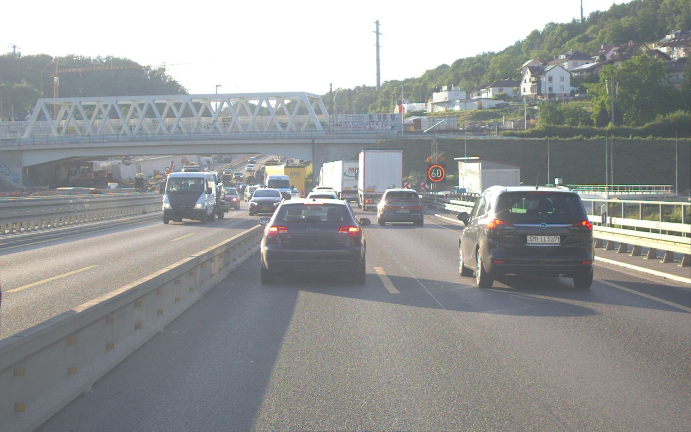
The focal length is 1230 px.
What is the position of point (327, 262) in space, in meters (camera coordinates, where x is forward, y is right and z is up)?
(18.85, -0.24, -0.77)

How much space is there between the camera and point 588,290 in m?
19.2

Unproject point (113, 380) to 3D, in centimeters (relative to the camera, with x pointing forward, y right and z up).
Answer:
(986, -184, -134)

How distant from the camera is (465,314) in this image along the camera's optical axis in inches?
611

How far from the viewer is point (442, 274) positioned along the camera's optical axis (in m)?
22.9

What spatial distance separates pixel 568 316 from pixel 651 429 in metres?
7.31

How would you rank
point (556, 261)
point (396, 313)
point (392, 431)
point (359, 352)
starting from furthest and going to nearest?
point (556, 261) → point (396, 313) → point (359, 352) → point (392, 431)

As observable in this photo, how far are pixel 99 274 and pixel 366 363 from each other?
12.1m

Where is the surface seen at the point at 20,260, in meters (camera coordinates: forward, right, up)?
(11.45, -2.99, -0.45)

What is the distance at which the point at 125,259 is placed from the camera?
88.8ft

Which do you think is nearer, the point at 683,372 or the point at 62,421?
the point at 62,421

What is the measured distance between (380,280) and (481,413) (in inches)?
499

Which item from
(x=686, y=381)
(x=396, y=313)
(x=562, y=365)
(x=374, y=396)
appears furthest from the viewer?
(x=396, y=313)

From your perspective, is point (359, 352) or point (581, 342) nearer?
point (359, 352)

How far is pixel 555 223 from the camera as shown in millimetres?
18483

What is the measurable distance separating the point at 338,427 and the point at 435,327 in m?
6.08

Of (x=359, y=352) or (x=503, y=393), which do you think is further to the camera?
(x=359, y=352)

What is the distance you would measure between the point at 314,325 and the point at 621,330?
344 centimetres

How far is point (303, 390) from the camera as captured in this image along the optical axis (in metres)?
9.59

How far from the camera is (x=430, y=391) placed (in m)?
9.47

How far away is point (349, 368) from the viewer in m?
10.6

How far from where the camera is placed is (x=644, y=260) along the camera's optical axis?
26.4m

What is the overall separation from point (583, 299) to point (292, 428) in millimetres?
10486
